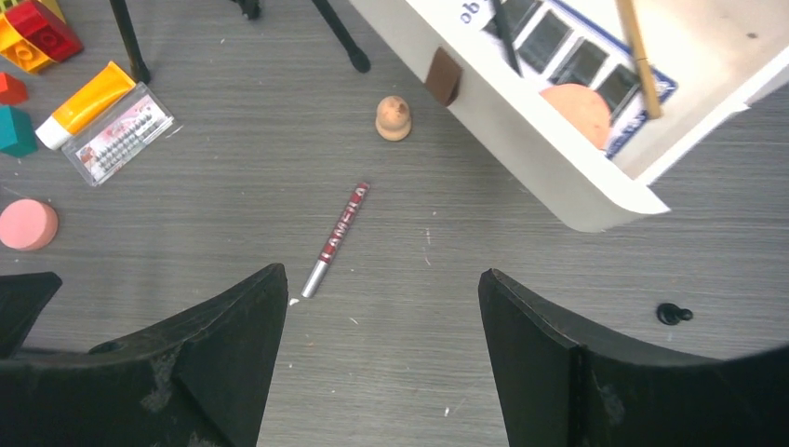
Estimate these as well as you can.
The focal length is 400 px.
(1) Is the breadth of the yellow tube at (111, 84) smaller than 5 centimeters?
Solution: Yes.
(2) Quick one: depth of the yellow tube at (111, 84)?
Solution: Around 45.9 centimeters.
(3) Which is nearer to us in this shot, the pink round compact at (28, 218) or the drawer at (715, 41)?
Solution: The drawer.
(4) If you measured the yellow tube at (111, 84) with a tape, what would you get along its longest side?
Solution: Around 11.7 centimeters.
